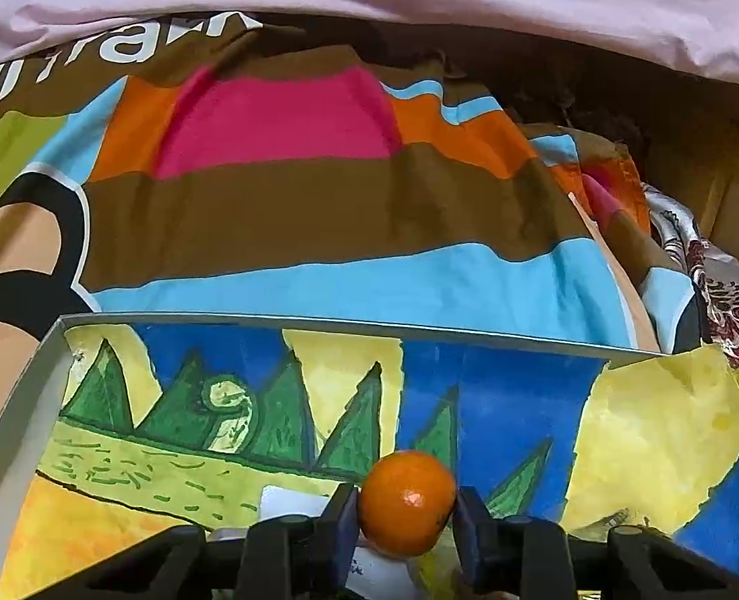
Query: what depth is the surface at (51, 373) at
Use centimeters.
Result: 21.1 cm
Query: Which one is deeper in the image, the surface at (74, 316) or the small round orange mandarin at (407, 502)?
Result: The surface at (74, 316)
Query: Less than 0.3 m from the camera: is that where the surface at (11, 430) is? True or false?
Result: True
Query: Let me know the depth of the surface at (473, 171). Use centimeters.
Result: 29.3 cm
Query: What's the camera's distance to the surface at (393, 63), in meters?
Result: 0.384 m
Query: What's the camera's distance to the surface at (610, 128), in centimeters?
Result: 53.7 cm
